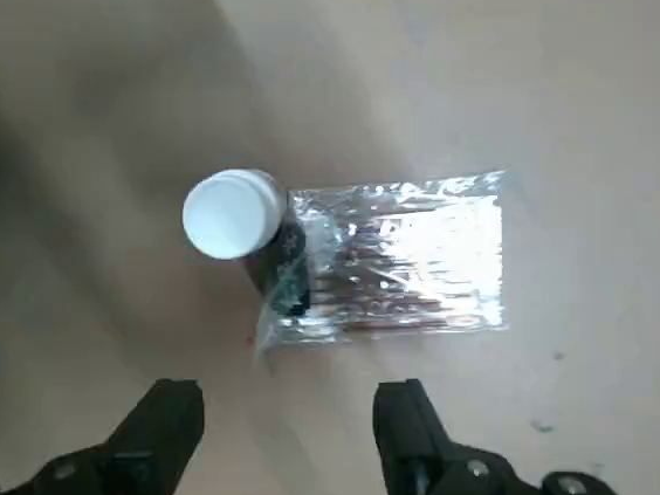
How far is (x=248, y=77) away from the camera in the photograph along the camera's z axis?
0.677ft

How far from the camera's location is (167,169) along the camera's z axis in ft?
0.699

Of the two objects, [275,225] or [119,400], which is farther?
[119,400]

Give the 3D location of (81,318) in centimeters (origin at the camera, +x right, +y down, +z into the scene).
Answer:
(-12.6, 3.6, 22.5)

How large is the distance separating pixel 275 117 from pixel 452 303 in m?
0.121

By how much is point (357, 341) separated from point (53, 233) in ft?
0.523

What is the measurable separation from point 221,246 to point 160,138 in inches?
3.34

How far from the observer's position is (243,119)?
209 millimetres

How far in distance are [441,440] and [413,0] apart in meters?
0.181

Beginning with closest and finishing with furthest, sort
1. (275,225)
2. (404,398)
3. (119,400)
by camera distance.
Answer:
(404,398) → (275,225) → (119,400)

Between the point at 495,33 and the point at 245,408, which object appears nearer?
the point at 495,33

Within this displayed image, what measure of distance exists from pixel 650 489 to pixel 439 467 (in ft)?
0.667

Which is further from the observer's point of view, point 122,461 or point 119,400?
point 119,400

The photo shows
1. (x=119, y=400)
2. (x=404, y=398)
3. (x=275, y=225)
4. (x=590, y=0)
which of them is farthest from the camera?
(x=119, y=400)

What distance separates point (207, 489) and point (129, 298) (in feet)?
0.359

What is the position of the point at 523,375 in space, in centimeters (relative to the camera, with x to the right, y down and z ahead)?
(9.4, 6.2, 22.1)

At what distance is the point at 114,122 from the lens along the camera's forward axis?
211 mm

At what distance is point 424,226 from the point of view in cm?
21.3

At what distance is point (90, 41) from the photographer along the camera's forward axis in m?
0.206

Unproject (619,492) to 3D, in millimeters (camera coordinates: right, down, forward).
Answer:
(145, 123, 228)

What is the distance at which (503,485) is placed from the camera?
0.292 feet

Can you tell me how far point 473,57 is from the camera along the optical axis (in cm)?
20.2

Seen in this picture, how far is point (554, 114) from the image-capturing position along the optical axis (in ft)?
0.670
